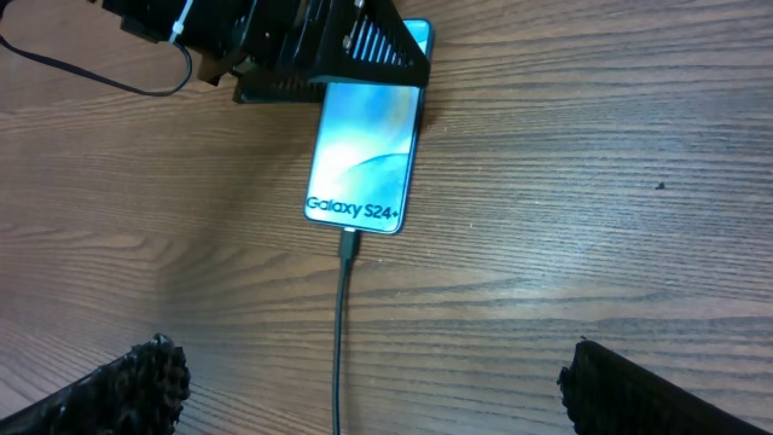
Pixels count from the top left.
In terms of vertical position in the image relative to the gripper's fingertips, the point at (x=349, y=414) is further down.
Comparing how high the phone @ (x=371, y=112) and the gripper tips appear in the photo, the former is higher.
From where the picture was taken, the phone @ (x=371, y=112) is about 11.5 inches away.
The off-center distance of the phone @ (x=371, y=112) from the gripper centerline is 0.4 inches left.
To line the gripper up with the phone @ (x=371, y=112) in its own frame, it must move 0.8 inches up.
